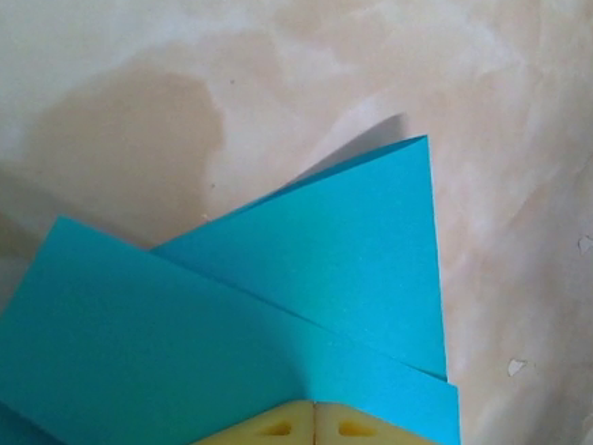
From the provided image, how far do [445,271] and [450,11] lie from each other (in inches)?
2.13

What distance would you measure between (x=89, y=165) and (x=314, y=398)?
0.166 feet

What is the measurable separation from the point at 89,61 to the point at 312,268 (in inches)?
1.74

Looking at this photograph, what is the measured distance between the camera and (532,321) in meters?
0.154

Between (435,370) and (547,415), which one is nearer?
(435,370)

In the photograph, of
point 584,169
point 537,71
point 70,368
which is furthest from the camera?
point 584,169

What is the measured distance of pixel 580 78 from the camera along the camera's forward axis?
0.497ft

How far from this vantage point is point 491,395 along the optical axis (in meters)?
0.144

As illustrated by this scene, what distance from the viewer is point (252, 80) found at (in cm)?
7.7

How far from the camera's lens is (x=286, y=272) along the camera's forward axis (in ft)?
0.273

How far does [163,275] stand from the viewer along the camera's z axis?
0.068m

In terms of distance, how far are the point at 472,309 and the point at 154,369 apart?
8.7 cm

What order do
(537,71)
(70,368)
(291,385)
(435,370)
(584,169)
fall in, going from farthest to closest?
(584,169) > (537,71) > (435,370) > (291,385) > (70,368)

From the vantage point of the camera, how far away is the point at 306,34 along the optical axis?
0.083 meters

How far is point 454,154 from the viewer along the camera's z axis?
0.114 metres

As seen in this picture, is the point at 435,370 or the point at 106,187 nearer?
the point at 106,187

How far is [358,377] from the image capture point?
9.4 centimetres

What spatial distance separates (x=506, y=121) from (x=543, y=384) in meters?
0.090

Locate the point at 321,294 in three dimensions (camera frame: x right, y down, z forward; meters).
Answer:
(0.004, 0.012, 0.088)

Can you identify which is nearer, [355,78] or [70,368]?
[70,368]

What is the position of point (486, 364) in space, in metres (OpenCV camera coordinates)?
(0.050, 0.037, 0.138)

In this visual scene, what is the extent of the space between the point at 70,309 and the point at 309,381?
4.1 cm

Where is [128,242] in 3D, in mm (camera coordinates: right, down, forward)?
(-21, 3, 68)
